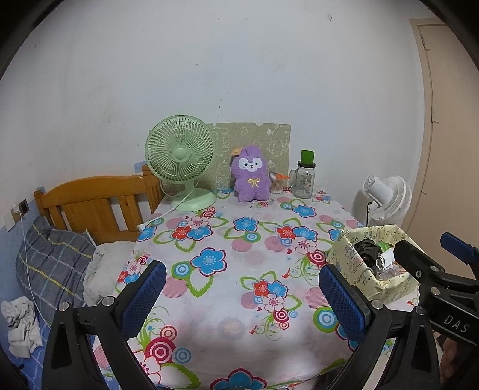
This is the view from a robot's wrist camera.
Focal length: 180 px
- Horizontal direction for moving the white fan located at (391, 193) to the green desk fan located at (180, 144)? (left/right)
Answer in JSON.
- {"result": "left"}
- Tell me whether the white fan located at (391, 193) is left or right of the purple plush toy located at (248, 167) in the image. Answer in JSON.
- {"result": "right"}
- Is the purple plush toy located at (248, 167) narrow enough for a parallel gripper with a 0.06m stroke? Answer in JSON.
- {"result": false}
